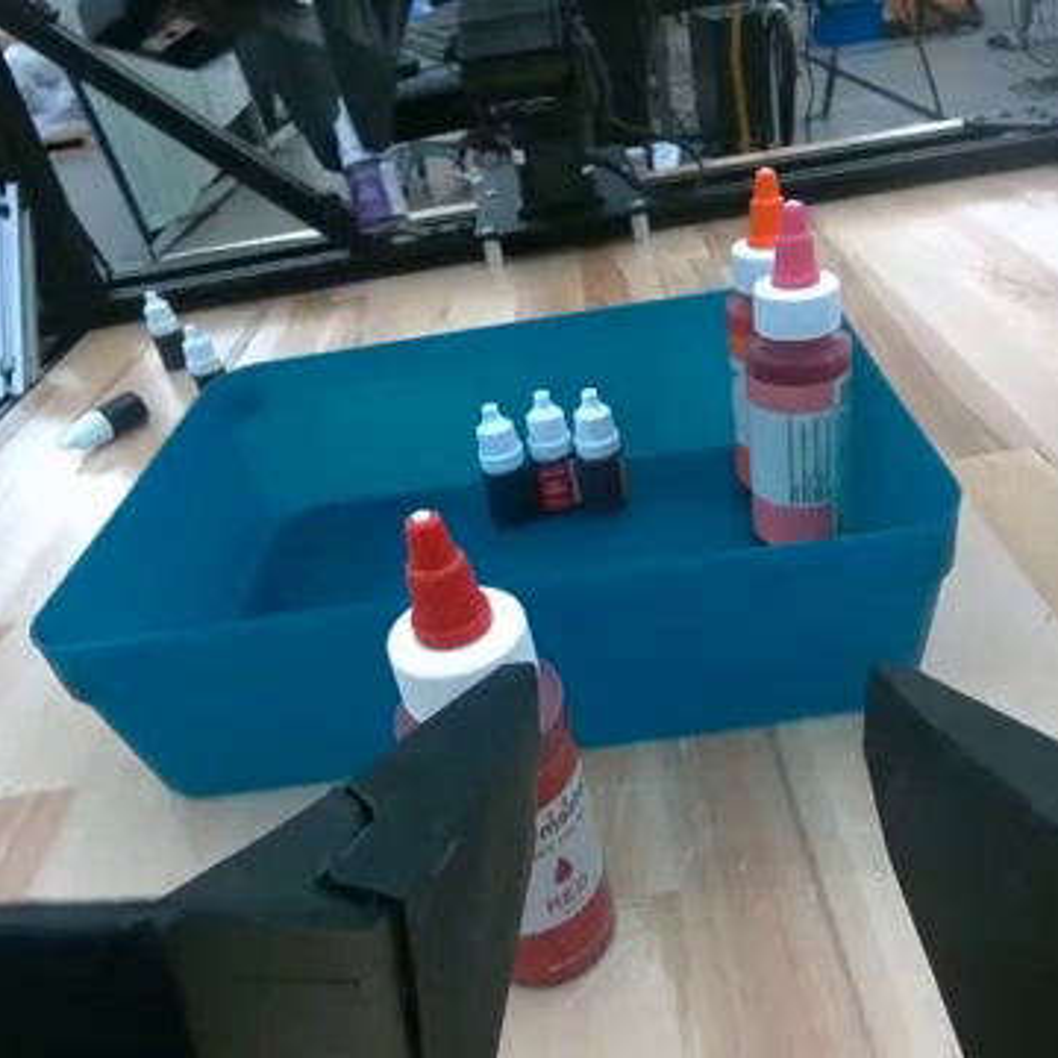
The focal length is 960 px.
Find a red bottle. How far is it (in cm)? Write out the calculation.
Position in the image: (800, 348)
Opposite edges: (747, 371), (850, 371)
Size in pixels = 850 - 747 = 103 px
Real size: about 3.3 cm
Depth = focal length * real size / size in pixels = 960 * 3.3 / 103 = 30.8 cm
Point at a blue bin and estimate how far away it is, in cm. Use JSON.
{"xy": [245, 571], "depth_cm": 38.1}
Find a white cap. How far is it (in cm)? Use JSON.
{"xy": [598, 439], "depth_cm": 36.9}
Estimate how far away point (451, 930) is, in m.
0.070
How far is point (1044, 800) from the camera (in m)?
0.072
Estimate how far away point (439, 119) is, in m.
0.650
